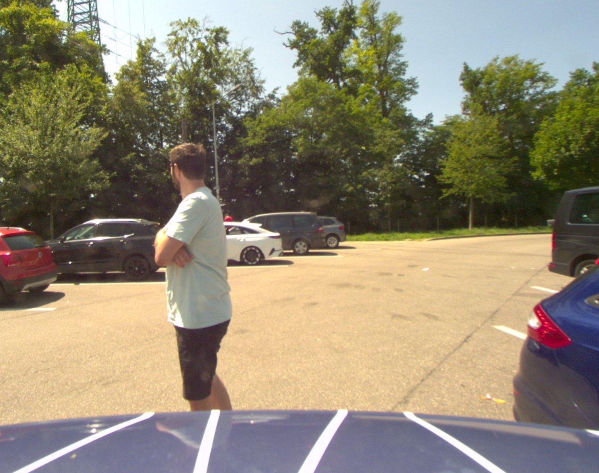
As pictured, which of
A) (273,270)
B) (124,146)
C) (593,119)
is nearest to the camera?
(273,270)

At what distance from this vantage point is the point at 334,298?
313 inches

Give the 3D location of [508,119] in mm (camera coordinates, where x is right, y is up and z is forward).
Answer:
(18375, 10764, 39224)

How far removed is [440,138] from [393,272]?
101 ft

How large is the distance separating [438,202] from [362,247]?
21.3m

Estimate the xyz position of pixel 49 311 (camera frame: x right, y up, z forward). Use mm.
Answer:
(-4706, -1440, 6327)

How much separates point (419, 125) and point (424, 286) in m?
37.6

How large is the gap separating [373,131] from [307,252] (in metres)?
21.0

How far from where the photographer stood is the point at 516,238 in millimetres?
24693

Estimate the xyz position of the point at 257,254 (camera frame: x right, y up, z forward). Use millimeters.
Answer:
(-1385, -571, 11891)

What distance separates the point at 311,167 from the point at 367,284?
21.1m

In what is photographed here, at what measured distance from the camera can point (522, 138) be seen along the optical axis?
46352 millimetres

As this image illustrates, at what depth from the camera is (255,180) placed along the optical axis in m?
27.2

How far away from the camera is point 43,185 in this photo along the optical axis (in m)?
14.0

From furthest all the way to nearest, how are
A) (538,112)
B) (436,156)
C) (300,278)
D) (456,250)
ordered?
(538,112) > (436,156) > (456,250) > (300,278)

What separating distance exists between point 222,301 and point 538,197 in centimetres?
5131

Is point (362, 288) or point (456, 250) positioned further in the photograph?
point (456, 250)

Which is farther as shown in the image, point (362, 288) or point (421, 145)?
point (421, 145)

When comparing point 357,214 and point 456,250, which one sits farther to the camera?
point 357,214

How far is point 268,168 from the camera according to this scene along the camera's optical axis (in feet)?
86.8

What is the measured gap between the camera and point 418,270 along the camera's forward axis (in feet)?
38.7

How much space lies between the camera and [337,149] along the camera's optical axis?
27582 mm

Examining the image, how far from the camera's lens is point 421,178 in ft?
132
